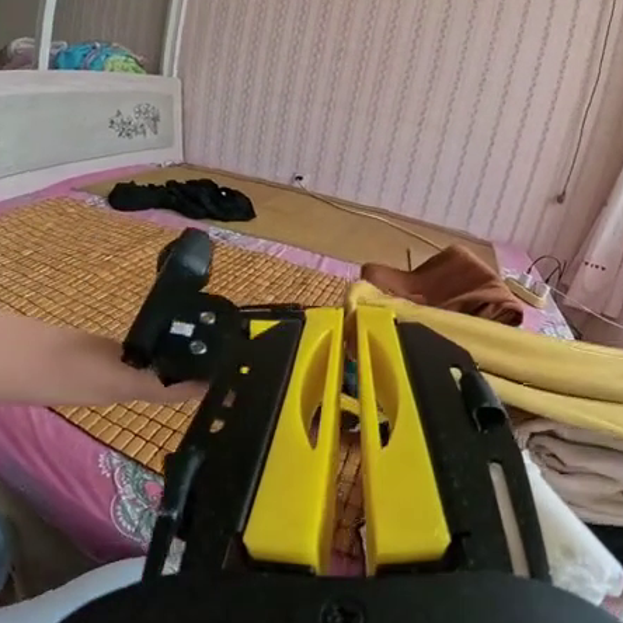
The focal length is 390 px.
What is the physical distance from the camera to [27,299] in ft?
2.617

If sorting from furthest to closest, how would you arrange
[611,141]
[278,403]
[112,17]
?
1. [112,17]
2. [611,141]
3. [278,403]

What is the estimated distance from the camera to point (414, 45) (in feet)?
5.391

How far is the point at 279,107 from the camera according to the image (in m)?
2.024

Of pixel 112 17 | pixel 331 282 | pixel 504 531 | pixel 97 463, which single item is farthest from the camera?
pixel 112 17

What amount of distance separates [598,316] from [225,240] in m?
1.611

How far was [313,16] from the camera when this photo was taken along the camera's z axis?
173.0cm

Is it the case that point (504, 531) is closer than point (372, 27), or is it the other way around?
point (504, 531)

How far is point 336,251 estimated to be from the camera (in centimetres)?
138.9

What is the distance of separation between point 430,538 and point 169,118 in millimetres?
2518

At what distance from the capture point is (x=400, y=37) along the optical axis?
1646 millimetres

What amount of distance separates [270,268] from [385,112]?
4.072 ft

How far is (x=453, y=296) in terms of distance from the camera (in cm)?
62.5

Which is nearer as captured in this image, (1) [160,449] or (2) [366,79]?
(1) [160,449]

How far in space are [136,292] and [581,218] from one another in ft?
6.639

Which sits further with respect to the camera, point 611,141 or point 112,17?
point 112,17

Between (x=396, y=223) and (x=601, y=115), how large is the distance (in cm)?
119.2

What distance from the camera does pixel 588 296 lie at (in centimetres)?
155.7

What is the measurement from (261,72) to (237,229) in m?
1.163

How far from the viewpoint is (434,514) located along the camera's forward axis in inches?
2.38

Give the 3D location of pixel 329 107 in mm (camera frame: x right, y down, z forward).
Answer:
(78, -1090, 1939)

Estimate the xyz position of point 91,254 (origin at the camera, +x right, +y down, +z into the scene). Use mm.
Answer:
(-640, -162, 1046)

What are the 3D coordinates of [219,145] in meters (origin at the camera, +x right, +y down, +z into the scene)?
(-0.571, -1.000, 2.237)
